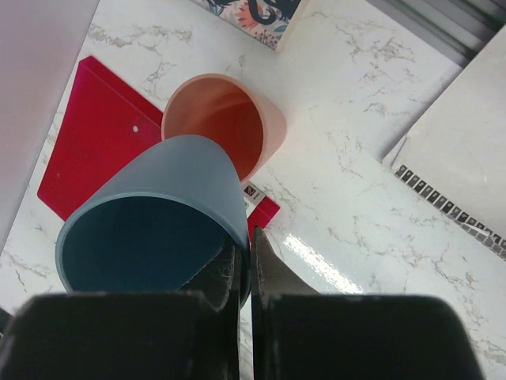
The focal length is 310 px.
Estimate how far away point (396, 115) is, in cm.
30.3
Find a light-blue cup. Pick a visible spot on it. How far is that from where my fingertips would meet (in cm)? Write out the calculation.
Where the fingertips would meet: at (247, 234), depth ≈ 14.9 cm
Light-blue cup: at (162, 217), depth ≈ 18.4 cm
Forward = object depth - fingertip depth = 18.4 - 14.9 = 3.5 cm
Right of the fingertips ≈ -5.1 cm
Down from the fingertips ≈ -0.5 cm
Straight-line distance = √(forward² + right² + down²) = √(3.5² + (-5.1)² + (-0.5)²) = 6.2 cm
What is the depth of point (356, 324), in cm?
3.3
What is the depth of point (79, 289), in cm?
12.7
